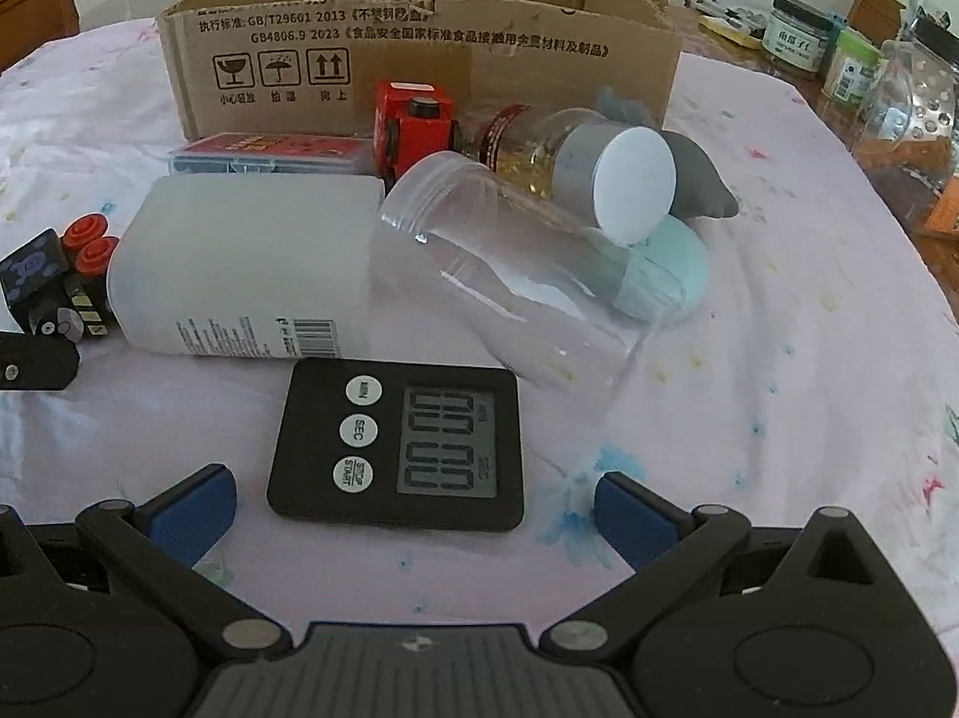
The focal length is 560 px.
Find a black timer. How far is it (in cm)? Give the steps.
Position in the image: (396, 444)
Edge pixels: (278, 438), (520, 452)
Span in pixels = sqrt((520 - 278)**2 + (452 - 438)**2) = 242 px
Actual span ~ 6.8 cm
Distance = focal length * actual span / span in pixels = 560 * 6.8 / 242 = 15.7 cm
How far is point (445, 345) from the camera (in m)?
0.185
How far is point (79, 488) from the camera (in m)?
0.145
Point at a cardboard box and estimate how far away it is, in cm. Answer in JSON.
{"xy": [288, 45], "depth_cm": 22.5}
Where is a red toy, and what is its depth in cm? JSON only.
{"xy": [412, 115], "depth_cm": 19.4}
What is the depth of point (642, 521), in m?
0.106
